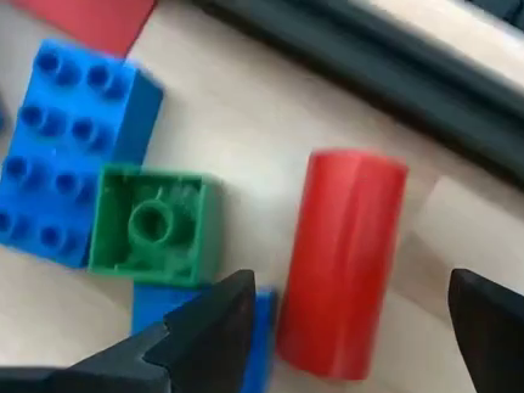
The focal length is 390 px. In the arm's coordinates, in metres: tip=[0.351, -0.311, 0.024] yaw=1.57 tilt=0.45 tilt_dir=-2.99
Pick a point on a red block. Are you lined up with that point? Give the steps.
Red block: pixel (341, 260)
Spot straight below the gripper: (352, 287)
Error right in the picture ≈ -0.003 m
Error up in the picture ≈ 0.007 m
Picture right, in the arm's axes = (cos(yaw), sin(yaw)) = (cos(1.57), sin(1.57)) = (0.001, 1.000)
Picture up, in the arm's axes = (-sin(yaw), cos(yaw)) = (-1.000, 0.001)
Move = error right × picture right + error up × picture up = -0.003 × (0.001, 1.000) + 0.007 × (-1.000, 0.001) = (-0.007, -0.003) m
Goal = tip + move = (0.351, -0.311) + (-0.007, -0.003) = (0.344, -0.314) m
Distance to move = √((-0.007)² + (-0.003)²) = 0.008 m
Lined up (within 0.02 m)? 0.008 < 0.02, so yes
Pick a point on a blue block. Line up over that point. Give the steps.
Blue block: pixel (73, 153)
Spot straight below the gripper: (352, 287)
Error right in the picture ≈ -0.082 m
Error up in the picture ≈ 0.038 m
Picture right, in the arm's axes = (cos(yaw), sin(yaw)) = (cos(1.57), sin(1.57)) = (0.001, 1.000)
Picture up, in the arm's axes = (-sin(yaw), cos(yaw)) = (-1.000, 0.001)
Move = error right × picture right + error up × picture up = -0.082 × (0.001, 1.000) + 0.038 × (-1.000, 0.001) = (-0.038, -0.082) m
Goal = tip + move = (0.351, -0.311) + (-0.038, -0.082) = (0.313, -0.393) m
Distance to move = √((-0.038)² + (-0.082)²) = 0.090 m
Lined up before the move (within 0.02 m)? 0.090 ≥ 0.02, so no
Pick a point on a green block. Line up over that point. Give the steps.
Green block: pixel (151, 224)
Spot straight below the gripper: (352, 287)
Error right in the picture ≈ -0.058 m
Error up in the picture ≈ 0.017 m
Picture right, in the arm's axes = (cos(yaw), sin(yaw)) = (cos(1.57), sin(1.57)) = (0.001, 1.000)
Picture up, in the arm's axes = (-sin(yaw), cos(yaw)) = (-1.000, 0.001)
Move = error right × picture right + error up × picture up = -0.058 × (0.001, 1.000) + 0.017 × (-1.000, 0.001) = (-0.017, -0.058) m
Goal = tip + move = (0.351, -0.311) + (-0.017, -0.058) = (0.334, -0.369) m
Distance to move = √((-0.017)² + (-0.058)²) = 0.060 m
Lined up before the move (within 0.02 m)? 0.060 ≥ 0.02, so no
